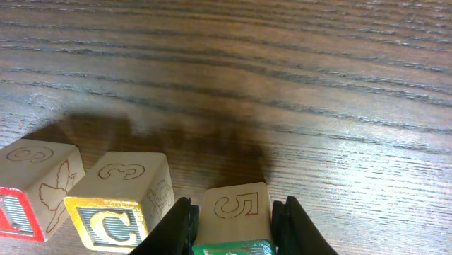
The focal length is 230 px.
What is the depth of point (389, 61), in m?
0.08
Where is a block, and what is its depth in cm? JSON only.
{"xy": [41, 171], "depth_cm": 9.1}
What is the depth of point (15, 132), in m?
0.11
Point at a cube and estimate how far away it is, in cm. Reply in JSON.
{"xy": [234, 232], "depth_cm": 8.3}
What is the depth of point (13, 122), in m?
0.10
